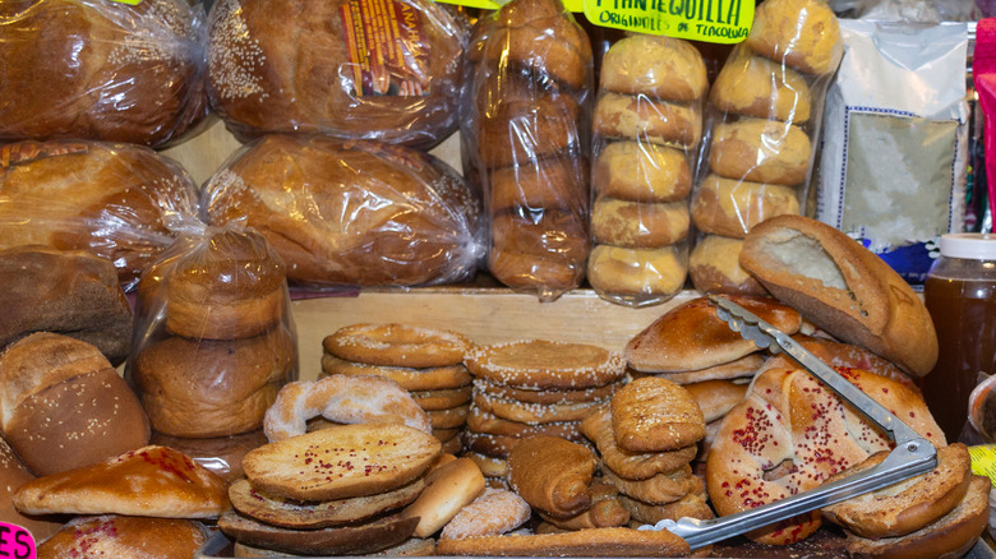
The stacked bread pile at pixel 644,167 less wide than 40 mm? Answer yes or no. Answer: no
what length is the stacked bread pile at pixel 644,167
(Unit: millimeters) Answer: 255 mm
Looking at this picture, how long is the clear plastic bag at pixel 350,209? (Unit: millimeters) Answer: 275 mm
